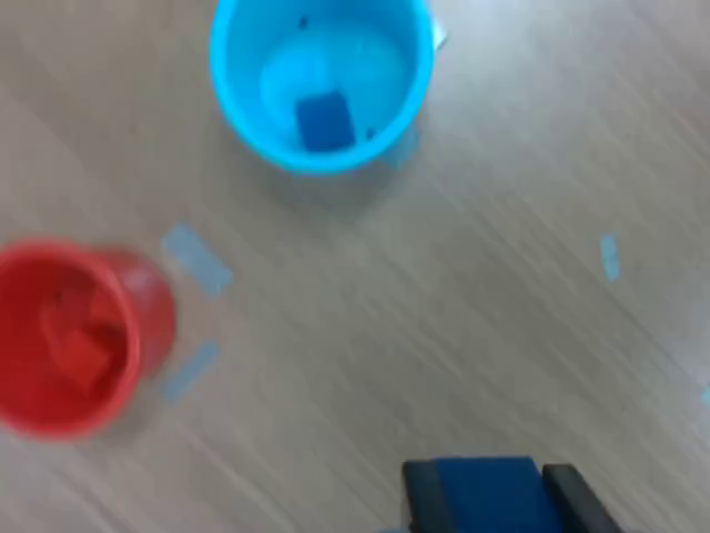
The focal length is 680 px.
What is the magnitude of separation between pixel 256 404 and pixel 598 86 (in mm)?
259

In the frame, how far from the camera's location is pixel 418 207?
0.376m

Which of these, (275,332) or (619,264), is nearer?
(619,264)

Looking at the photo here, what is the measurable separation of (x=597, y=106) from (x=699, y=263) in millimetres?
100

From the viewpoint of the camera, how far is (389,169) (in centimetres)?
37.6

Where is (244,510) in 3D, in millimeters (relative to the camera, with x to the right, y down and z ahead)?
(-65, 144, 408)

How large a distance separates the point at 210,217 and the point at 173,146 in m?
0.045

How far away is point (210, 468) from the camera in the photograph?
407mm

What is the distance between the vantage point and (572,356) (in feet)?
1.241

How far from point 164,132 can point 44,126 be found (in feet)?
0.230

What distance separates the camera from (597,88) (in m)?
0.360

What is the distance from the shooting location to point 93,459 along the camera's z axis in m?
0.414

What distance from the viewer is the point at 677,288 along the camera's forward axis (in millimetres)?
369

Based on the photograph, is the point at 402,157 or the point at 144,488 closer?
the point at 402,157

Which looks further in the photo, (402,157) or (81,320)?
(81,320)

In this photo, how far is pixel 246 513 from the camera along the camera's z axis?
408mm

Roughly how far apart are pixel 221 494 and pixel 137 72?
0.819 ft

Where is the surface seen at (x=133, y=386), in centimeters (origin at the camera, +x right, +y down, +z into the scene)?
(-10.6, 5.7, 32.9)

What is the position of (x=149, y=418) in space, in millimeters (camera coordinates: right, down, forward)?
(-122, 89, 407)

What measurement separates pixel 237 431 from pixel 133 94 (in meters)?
0.203

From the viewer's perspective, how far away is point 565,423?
38.3 centimetres
